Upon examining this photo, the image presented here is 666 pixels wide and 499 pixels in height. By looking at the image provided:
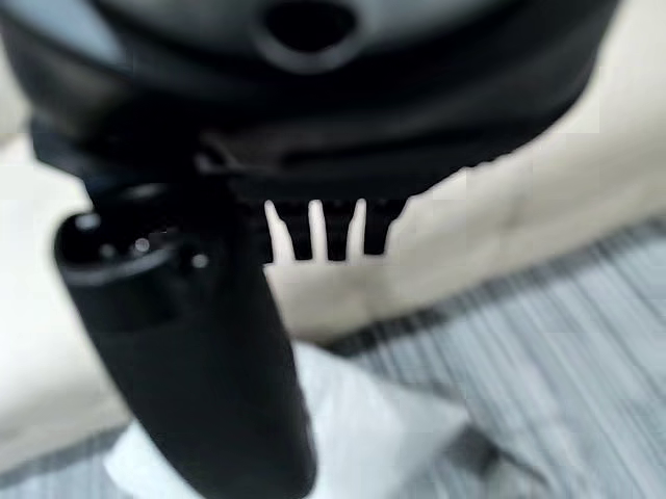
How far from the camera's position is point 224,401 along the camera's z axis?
75mm

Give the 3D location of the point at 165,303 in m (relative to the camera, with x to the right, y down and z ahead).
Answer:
(-0.032, 0.008, 0.061)

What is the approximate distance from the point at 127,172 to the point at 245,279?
0.101 ft

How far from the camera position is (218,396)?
0.07 meters

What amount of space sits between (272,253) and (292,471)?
3.11 inches

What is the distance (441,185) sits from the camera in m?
0.28

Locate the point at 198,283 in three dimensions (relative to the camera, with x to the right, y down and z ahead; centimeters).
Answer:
(-2.7, 0.5, 6.3)

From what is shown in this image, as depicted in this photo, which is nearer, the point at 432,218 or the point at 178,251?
the point at 178,251

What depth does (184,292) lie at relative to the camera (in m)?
0.06

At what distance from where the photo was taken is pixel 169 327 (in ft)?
0.21

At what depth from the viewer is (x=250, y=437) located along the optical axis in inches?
3.22

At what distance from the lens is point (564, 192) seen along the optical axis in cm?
34.8

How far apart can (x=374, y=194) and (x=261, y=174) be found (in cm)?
2.5

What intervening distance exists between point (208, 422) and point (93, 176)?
0.06 meters

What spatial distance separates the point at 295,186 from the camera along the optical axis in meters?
0.07

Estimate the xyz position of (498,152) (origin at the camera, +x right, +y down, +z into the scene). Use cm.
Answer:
(3.1, -2.0, 5.9)

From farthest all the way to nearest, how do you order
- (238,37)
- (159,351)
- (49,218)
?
(49,218)
(159,351)
(238,37)

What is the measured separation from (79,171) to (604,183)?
1.530 ft

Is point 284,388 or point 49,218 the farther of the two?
point 49,218

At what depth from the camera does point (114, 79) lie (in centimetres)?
4.5

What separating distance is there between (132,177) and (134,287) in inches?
0.84

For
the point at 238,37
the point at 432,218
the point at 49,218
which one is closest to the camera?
the point at 238,37

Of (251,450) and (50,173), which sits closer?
(251,450)
